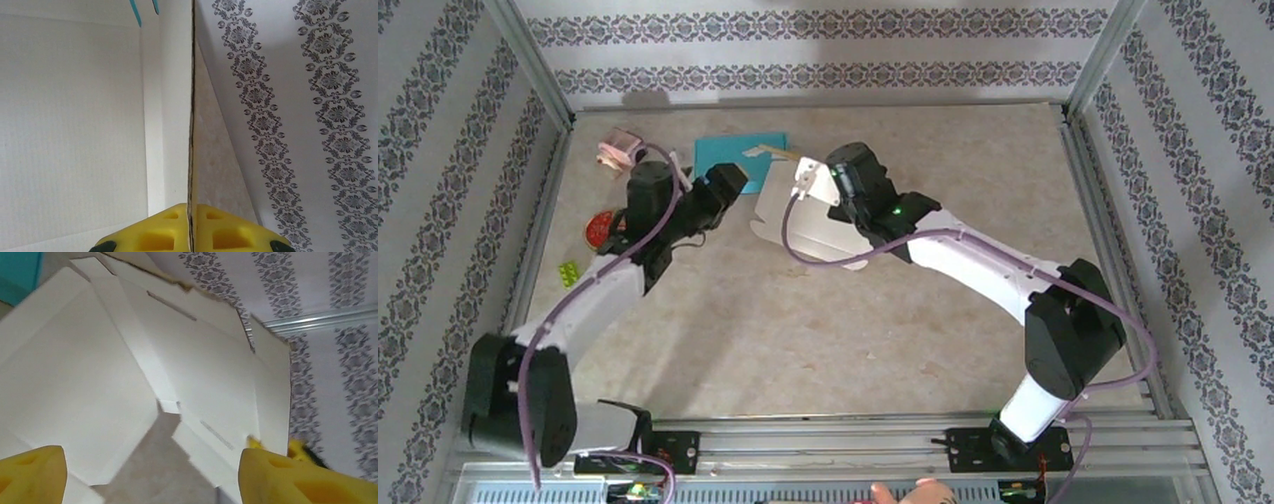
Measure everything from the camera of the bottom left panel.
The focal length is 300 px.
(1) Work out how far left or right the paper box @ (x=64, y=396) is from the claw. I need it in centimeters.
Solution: left: 8.0 centimeters
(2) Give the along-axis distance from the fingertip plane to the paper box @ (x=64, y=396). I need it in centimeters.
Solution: approximately 15.7 centimeters
